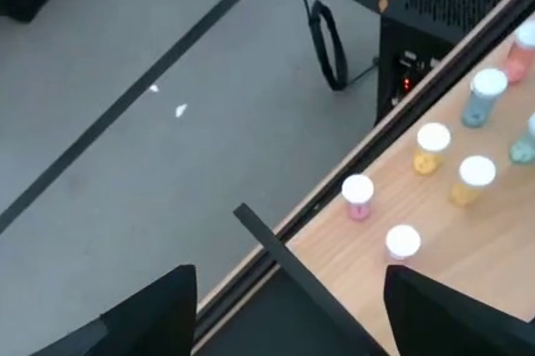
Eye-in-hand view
(1) Report the depth value at the pink bottle at pixel (534, 32).
a: 8.0 inches
b: 13.9 inches
Solution: b
(2) Report the depth value at the white cap at pixel (477, 169).
a: 13.0 inches
b: 28.2 inches
Solution: a
(3) Which way and how far, horizontally and vertically, to line the fingers up with the pink bottle at pixel (534, 32)?
a: 9.2 inches to the right and 3.4 inches down
b: 9.2 inches to the left and 3.4 inches down
c: 9.2 inches to the left and 3.4 inches up
d: 9.2 inches to the right and 3.4 inches up
Solution: d
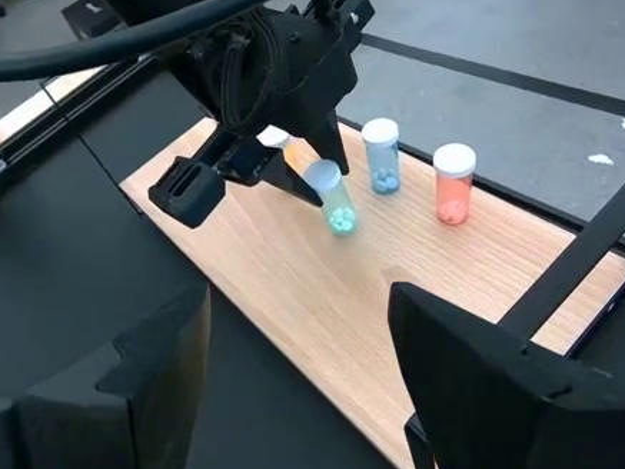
(4) Report the depth value at the white cap at pixel (454, 156).
a: 86.8 inches
b: 23.5 inches
c: 45.1 inches
d: 12.2 inches
Solution: d
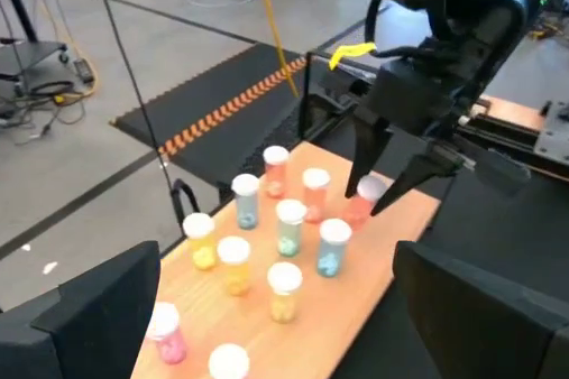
(5) Report the depth value at the pink medicine bottle at pixel (164, 331).
a: 10.4 inches
b: 22.7 inches
Solution: a
